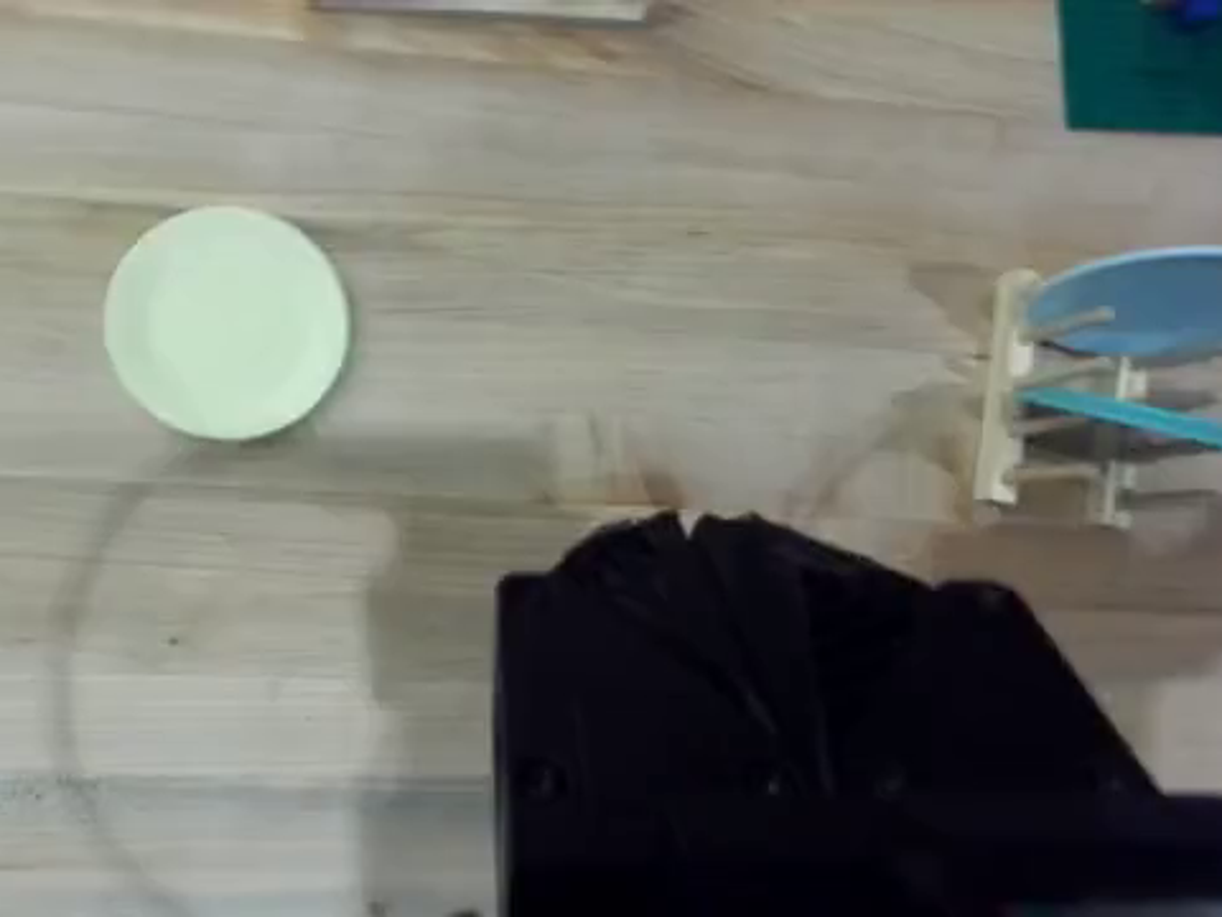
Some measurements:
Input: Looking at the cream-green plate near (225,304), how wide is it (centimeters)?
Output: Edge to edge, the cream-green plate near (225,304) spans 11.6 cm.
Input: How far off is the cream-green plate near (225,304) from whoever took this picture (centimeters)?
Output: The z-distance from the camera to the cream-green plate near (225,304) is 45.7 cm.
